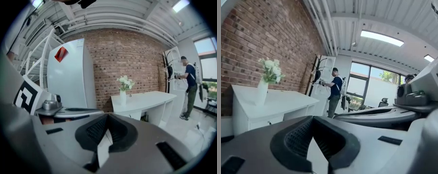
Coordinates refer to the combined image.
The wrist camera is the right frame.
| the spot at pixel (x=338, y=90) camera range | 2.01 meters |
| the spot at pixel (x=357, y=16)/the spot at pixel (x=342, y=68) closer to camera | the spot at pixel (x=357, y=16) |
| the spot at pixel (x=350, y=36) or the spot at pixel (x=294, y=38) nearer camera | the spot at pixel (x=294, y=38) |
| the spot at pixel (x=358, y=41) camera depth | 2.36 meters |
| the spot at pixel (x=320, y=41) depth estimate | 2.09 meters |
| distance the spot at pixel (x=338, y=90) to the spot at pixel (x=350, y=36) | 1.89 meters |
